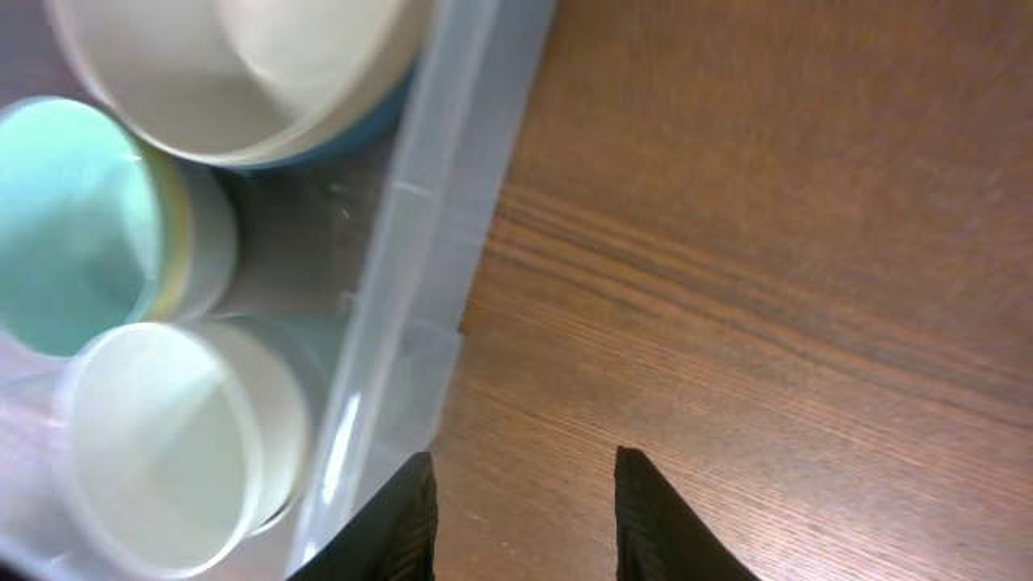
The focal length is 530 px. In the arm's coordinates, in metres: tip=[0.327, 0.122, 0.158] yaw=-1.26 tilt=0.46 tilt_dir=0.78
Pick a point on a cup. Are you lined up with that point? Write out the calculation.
Cup: pixel (184, 417)
Going straight down, the gripper lands at: (588, 353)
Offset right in the picture: about -0.124 m
Offset up in the picture: about -0.010 m
Picture right, in the arm's axes = (cos(yaw), sin(yaw)) = (cos(-1.26), sin(-1.26)) = (0.306, -0.952)
Picture up, in the arm's axes = (-sin(yaw), cos(yaw)) = (0.952, 0.306)
Move = offset right * picture right + offset up * picture up = -0.124 * (0.306, -0.952) + (-0.010) * (0.952, 0.306) = (-0.047, 0.115) m
New position = tip + move = (0.327, 0.122) + (-0.047, 0.115) = (0.280, 0.237) m
Distance to move = sqrt((-0.047)^2 + 0.115^2) = 0.124 m
Lined up (within 0.02 m)? 0.124 >= 0.02, so no
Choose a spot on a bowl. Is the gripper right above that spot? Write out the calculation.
Bowl: pixel (238, 79)
Going straight down, the gripper lands at: (588, 353)
Offset right in the picture: about -0.178 m
Offset up in the picture: about 0.139 m
Picture right, in the arm's axes = (cos(yaw), sin(yaw)) = (cos(-1.26), sin(-1.26)) = (0.306, -0.952)
Picture up, in the arm's axes = (-sin(yaw), cos(yaw)) = (0.952, 0.306)
Move = offset right * picture right + offset up * picture up = -0.178 * (0.306, -0.952) + 0.139 * (0.952, 0.306) = (0.078, 0.212) m
New position = tip + move = (0.327, 0.122) + (0.078, 0.212) = (0.405, 0.334) m
Distance to move = sqrt(0.078^2 + 0.212^2) = 0.226 m
Lined up (within 0.02 m)? 0.226 >= 0.02, so no
